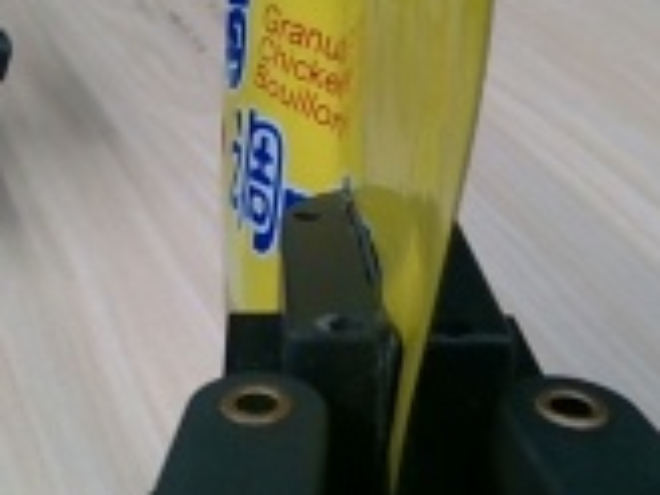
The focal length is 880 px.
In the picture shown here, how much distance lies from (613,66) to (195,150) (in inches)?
8.14

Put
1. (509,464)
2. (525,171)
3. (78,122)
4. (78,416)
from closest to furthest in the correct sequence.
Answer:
(509,464) < (78,416) < (525,171) < (78,122)

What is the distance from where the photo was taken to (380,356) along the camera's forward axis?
0.080 m

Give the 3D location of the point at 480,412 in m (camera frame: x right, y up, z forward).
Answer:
(0.013, -0.015, 0.080)

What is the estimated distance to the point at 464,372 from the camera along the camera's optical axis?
0.078 m

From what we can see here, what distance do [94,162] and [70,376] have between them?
0.128 meters

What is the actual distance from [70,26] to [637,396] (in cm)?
38.6

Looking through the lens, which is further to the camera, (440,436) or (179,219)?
(179,219)

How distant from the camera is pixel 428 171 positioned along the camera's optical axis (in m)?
0.075

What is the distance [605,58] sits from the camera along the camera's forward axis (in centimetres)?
43.1

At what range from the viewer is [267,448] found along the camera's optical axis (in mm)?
67

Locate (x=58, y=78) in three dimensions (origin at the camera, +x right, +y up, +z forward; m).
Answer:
(-0.156, 0.097, 0.486)

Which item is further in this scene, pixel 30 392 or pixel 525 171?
pixel 525 171

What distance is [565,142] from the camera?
39.6 cm

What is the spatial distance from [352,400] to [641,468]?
26 mm

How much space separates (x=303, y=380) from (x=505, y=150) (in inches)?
13.07

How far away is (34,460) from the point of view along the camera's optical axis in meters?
0.327

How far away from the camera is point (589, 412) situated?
0.242 feet

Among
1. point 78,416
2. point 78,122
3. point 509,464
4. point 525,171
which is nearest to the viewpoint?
point 509,464

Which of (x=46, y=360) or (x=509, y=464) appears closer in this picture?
(x=509, y=464)

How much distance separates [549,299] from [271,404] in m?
0.284

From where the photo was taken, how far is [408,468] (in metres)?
0.081

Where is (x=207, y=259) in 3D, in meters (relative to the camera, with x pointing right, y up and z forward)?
(-0.054, -0.005, 0.381)
